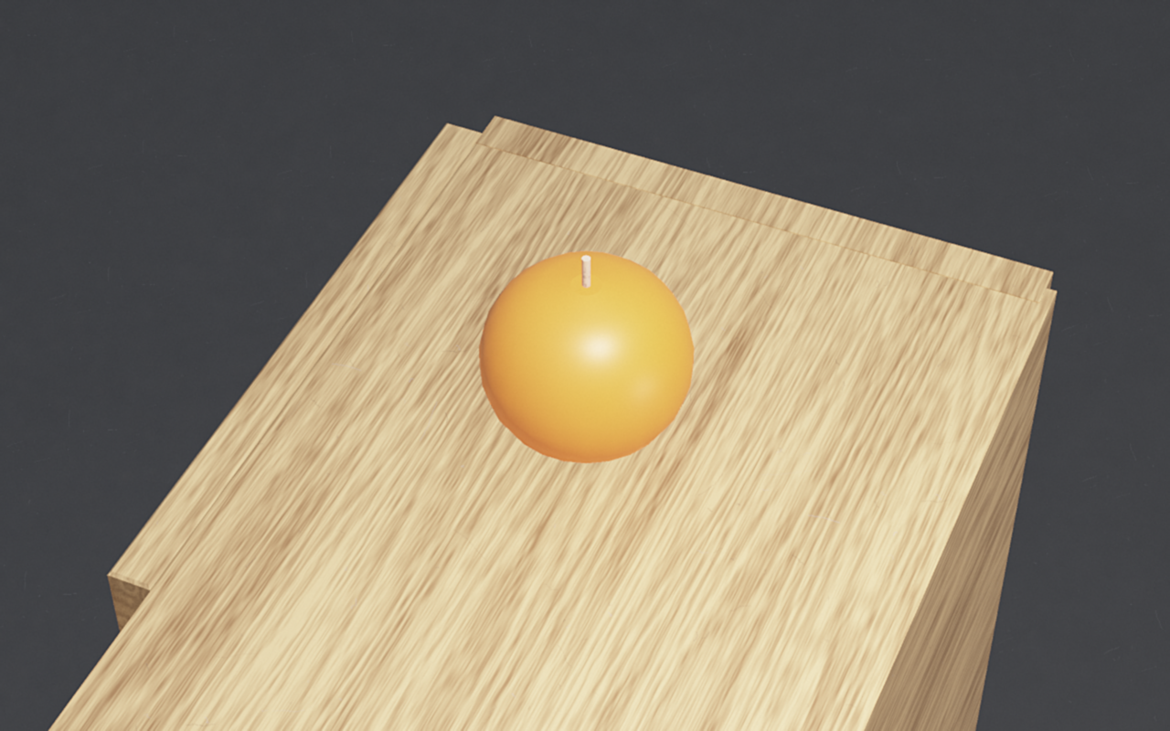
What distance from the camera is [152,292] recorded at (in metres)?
2.514

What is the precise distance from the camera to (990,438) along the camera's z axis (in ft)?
2.407

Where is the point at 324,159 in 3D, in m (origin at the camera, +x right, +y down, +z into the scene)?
(-0.285, -0.226, 2.664)

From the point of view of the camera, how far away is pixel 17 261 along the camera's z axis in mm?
2548

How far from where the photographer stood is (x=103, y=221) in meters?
2.592

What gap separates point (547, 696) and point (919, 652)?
12.1 cm

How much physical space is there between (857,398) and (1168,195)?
1.959m

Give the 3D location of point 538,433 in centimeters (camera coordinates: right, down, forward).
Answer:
(-1.3, 2.0, 69.9)

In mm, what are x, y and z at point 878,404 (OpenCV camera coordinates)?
(90, 12, 744)

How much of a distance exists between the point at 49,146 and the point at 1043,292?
6.732 ft

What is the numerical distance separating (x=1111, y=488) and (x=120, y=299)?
40.05 inches

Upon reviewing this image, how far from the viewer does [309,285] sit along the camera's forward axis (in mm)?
2521

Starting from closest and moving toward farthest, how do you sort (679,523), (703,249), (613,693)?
(613,693) → (679,523) → (703,249)

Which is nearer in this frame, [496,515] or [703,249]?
[496,515]

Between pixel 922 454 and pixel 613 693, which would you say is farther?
pixel 922 454

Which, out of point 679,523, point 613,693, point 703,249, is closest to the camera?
point 613,693

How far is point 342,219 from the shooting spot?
8.509 ft

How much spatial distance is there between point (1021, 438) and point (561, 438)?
186 mm

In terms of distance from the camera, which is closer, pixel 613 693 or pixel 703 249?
pixel 613 693

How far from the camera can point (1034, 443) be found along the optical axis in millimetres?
2360

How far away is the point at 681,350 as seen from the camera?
27.62 inches

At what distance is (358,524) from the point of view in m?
0.710

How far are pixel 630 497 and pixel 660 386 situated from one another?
1.59 inches
